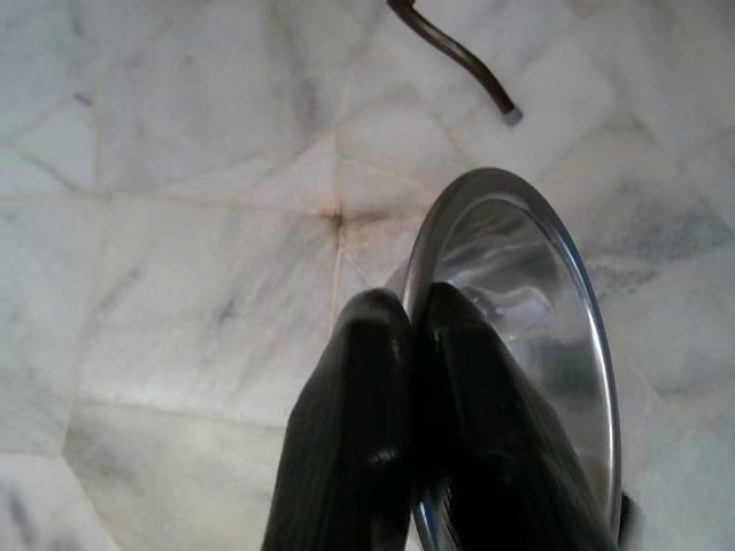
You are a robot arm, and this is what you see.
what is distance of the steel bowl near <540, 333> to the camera About 182 millimetres
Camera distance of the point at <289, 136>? About 749 millimetres
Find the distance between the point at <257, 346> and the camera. About 694 millimetres
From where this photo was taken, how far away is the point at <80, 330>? About 709 millimetres
